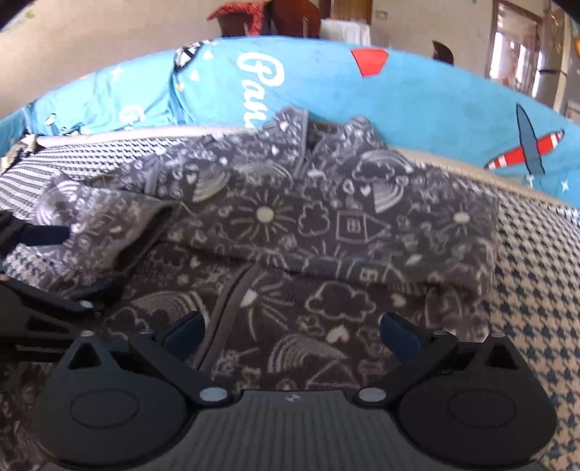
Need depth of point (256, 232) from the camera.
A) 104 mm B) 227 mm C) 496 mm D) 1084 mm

B

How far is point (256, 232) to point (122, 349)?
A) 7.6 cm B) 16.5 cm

B

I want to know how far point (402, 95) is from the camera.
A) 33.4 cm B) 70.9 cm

A

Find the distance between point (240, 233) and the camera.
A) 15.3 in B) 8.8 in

B

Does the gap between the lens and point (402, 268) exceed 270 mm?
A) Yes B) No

B

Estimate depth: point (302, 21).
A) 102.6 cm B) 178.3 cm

A

